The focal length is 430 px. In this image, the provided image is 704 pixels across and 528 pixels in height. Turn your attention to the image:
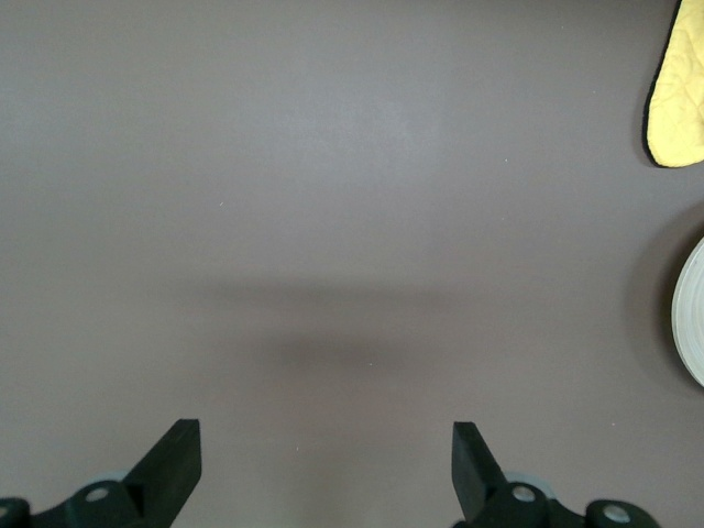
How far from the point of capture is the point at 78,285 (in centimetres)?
56.0

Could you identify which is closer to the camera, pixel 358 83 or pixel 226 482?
pixel 358 83

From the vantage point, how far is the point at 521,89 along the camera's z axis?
532 mm

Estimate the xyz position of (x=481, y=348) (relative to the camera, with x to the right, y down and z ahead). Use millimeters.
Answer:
(173, 109, 586)

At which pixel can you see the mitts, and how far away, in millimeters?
(681, 89), 525 millimeters

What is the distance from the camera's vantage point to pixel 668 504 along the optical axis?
63.4 centimetres

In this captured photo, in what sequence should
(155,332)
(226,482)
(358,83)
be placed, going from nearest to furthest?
(358,83), (155,332), (226,482)

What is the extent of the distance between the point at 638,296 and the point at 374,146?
0.414 meters

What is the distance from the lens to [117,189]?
0.541 m

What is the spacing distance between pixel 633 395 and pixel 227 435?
1.904 ft

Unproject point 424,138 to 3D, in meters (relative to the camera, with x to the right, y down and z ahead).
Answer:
(0.087, -0.165, 0.539)

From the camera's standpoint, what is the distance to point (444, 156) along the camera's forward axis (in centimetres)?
54.3

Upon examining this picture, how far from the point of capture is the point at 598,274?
0.574m

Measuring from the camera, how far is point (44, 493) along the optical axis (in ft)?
1.991

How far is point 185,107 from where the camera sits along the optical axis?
0.526m

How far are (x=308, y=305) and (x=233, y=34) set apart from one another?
0.348 m

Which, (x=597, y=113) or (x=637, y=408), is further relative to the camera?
(x=637, y=408)

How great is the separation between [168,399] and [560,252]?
57.1cm
